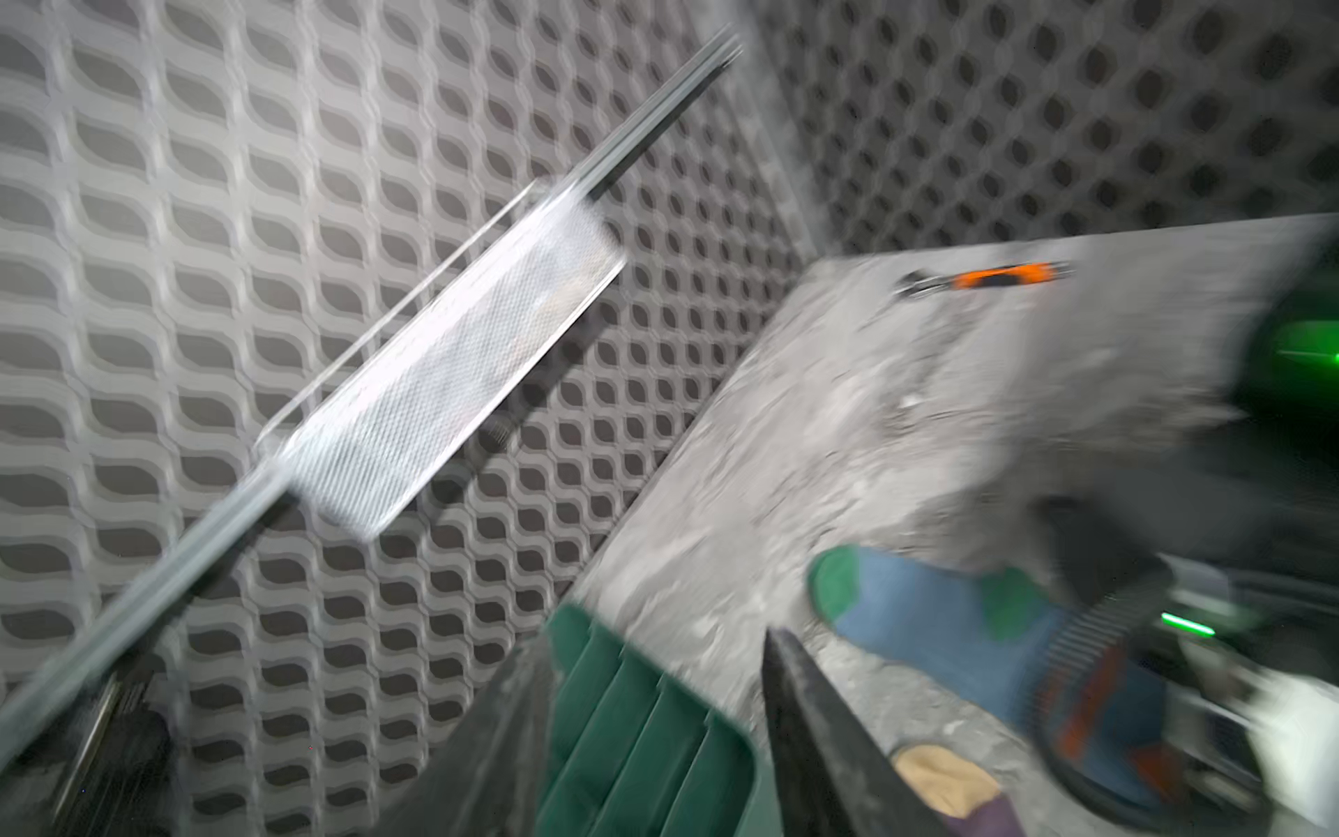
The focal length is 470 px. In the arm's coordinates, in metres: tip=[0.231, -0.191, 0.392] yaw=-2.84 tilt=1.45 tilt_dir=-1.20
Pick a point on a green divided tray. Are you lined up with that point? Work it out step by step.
Green divided tray: at (653, 768)
Spot straight below the gripper: below the image
Gap right in the image ≈ -0.223 m
Gap up in the image ≈ 0.124 m
Image right, in the arm's axes = (cos(yaw), sin(yaw)) = (cos(-2.84), sin(-2.84)) = (-0.955, -0.297)
Image up, in the arm's axes = (-sin(yaw), cos(yaw)) = (0.297, -0.955)
Move = gap right × image right + gap up × image up = -0.223 × (-0.955, -0.297) + 0.124 × (0.297, -0.955) = (0.250, -0.052) m
Goal = tip + move = (0.231, -0.191) + (0.250, -0.052) = (0.481, -0.243) m
Length of the move = √(0.250² + (-0.052)²) = 0.255 m
Lined up (within 0.02 m)? 0.255 ≥ 0.02, so no
